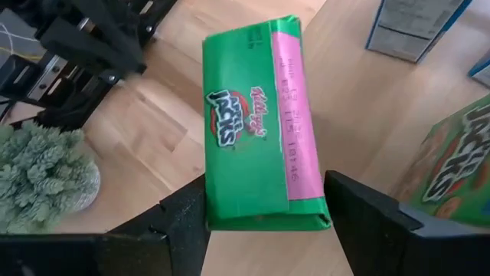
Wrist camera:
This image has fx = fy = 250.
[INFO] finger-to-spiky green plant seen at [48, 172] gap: 0.341 metres
